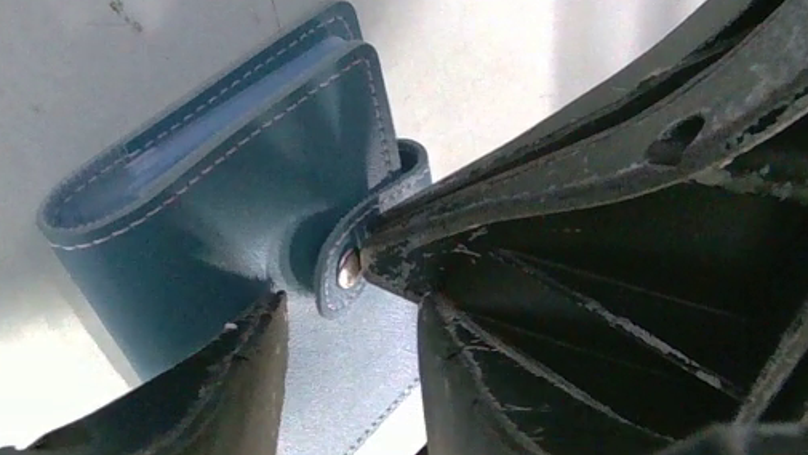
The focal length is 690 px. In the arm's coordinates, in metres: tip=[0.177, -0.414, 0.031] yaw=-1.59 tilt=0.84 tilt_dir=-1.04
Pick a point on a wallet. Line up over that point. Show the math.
Wallet: pixel (218, 212)
Going straight down, the gripper lands at: (318, 293)
Error right in the image ≈ -0.023 m
Error up in the image ≈ 0.029 m
Image right, in the arm's axes = (cos(yaw), sin(yaw)) = (cos(-1.59), sin(-1.59)) = (-0.019, -1.000)
Image up, in the arm's axes = (-sin(yaw), cos(yaw)) = (1.000, -0.019)
Move = error right × image right + error up × image up = -0.023 × (-0.019, -1.000) + 0.029 × (1.000, -0.019) = (0.029, 0.022) m
Goal = tip + move = (0.177, -0.414) + (0.029, 0.022) = (0.206, -0.392) m
Distance to move = √(0.029² + 0.022²) = 0.036 m
Lined up before moving (within 0.02 m)? 0.036 ≥ 0.02, so no
